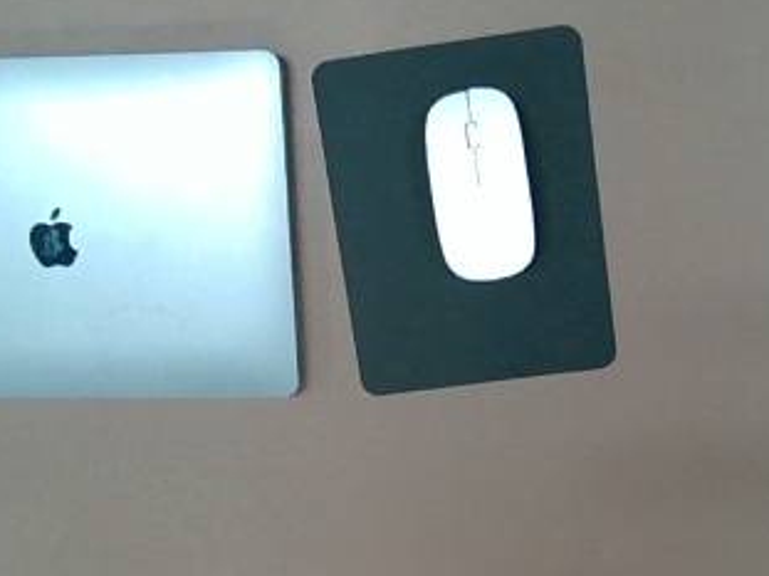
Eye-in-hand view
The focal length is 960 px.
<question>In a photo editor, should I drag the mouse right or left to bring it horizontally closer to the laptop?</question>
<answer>Left.</answer>
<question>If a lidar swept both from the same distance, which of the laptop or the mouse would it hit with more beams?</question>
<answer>The laptop.</answer>
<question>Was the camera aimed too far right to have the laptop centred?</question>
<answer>Yes.</answer>
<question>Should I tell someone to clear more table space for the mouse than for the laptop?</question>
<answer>No.</answer>
